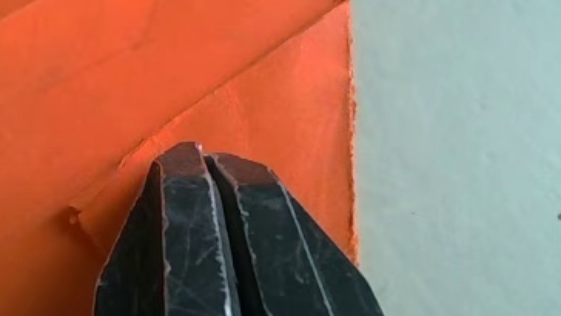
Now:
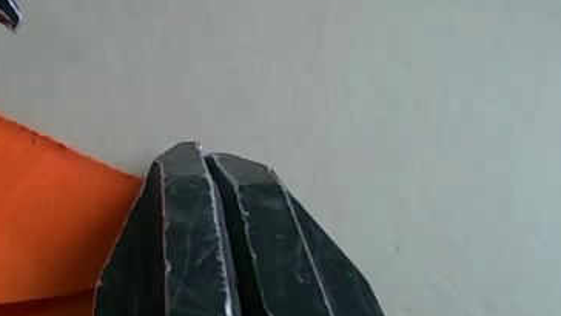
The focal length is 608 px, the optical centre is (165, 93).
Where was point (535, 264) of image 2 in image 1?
out of view
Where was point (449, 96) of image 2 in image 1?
out of view
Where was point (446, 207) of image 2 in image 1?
[531, 71]
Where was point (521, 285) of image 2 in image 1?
out of view
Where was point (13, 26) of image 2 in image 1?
moved
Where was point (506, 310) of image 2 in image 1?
out of view
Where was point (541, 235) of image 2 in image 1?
out of view
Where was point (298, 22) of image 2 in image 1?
out of view
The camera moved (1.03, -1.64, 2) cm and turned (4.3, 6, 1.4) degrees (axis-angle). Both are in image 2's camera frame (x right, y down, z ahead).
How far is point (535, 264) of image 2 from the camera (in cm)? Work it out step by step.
In image 1: out of view, so can't triangulate
Depth ≈ 9.8 cm
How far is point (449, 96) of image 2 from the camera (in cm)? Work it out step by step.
In image 1: out of view, so can't triangulate
Depth ≈ 11.7 cm
